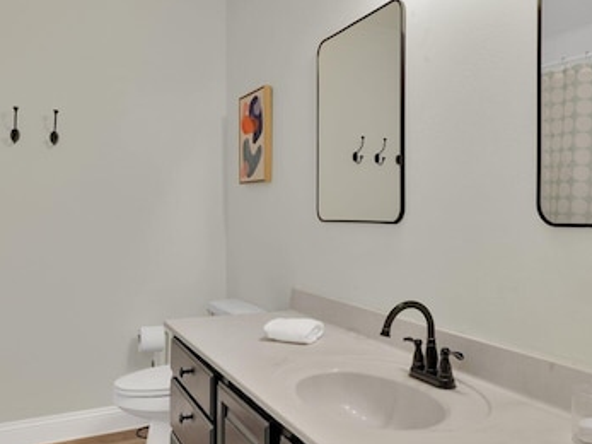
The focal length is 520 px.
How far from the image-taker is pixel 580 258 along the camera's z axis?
43.1 inches

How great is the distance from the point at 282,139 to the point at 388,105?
85 cm

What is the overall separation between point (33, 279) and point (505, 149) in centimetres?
243

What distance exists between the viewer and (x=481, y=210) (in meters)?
1.34

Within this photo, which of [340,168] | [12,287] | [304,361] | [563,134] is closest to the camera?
[563,134]

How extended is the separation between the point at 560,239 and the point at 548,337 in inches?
8.9

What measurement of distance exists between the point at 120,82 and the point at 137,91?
0.10m

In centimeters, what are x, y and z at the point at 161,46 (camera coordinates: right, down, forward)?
(-76, -99, 298)

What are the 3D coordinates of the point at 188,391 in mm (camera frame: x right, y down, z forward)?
(-363, 579, 1812)

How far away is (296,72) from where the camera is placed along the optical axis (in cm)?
231

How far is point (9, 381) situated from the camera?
273 cm

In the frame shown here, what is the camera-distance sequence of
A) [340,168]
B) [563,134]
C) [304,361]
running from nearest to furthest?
1. [563,134]
2. [304,361]
3. [340,168]

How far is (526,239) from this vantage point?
4.00 ft

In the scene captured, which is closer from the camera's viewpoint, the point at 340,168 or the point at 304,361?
the point at 304,361

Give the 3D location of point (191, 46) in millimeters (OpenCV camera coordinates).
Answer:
(-598, -1020, 3052)

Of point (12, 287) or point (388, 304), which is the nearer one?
point (388, 304)

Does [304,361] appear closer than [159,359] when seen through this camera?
Yes

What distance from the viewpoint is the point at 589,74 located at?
105cm

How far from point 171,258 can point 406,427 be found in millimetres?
2043

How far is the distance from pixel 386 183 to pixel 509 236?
0.51 meters

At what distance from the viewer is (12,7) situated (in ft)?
8.74

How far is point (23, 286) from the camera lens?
2.74 meters

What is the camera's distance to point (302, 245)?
2254 mm
